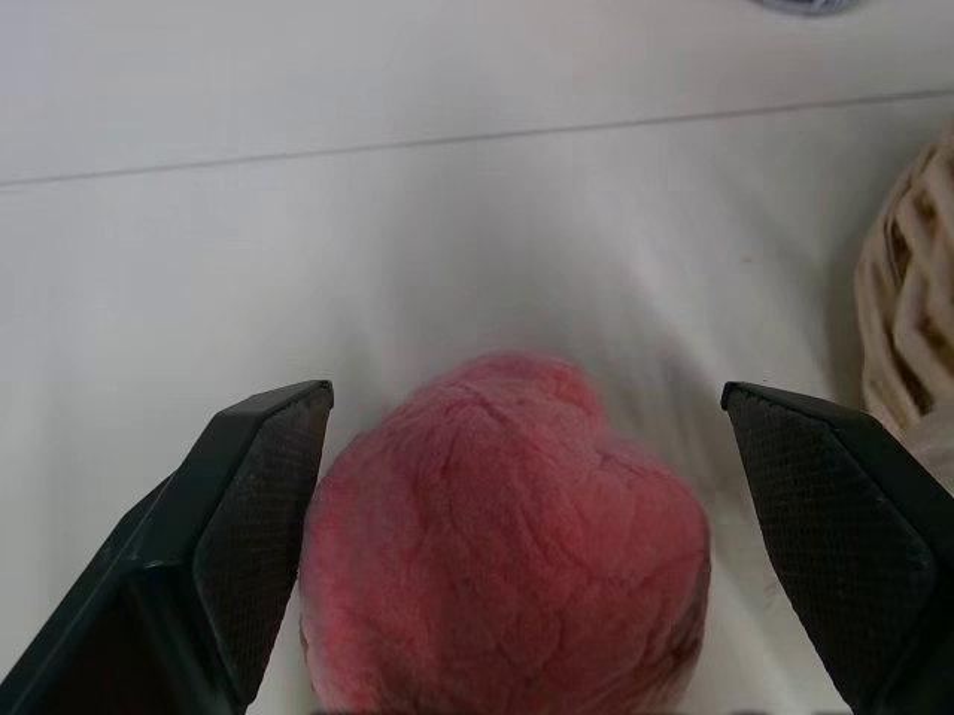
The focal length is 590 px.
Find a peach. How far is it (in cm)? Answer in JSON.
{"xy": [500, 544], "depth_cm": 6.9}
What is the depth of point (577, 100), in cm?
21.1
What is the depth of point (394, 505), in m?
0.07
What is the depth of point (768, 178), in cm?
18.8
